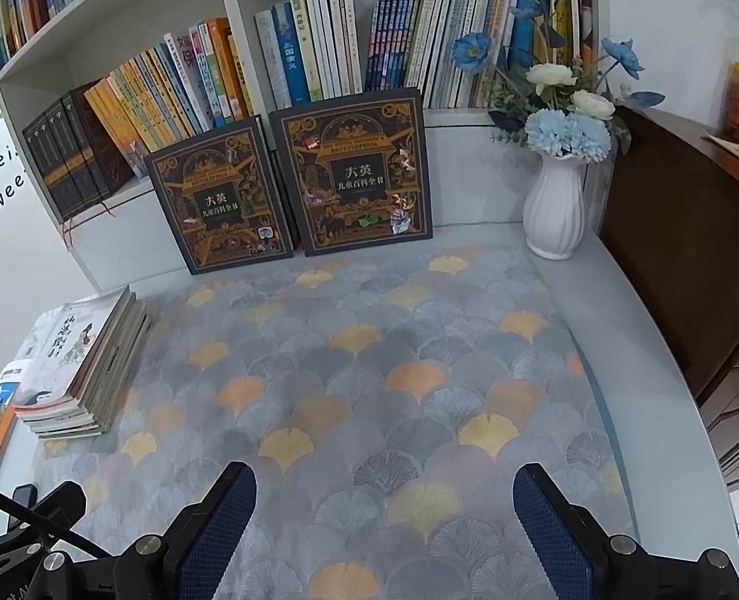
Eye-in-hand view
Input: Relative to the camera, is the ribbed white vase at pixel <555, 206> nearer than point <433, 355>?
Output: No.
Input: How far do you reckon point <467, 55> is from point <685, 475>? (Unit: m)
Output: Around 0.552 metres.
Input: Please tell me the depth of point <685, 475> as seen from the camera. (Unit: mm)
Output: Around 225 millimetres.
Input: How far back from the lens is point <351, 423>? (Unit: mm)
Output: Around 334 millimetres.
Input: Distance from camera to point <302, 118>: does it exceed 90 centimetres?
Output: No.
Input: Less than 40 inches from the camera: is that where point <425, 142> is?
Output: Yes.
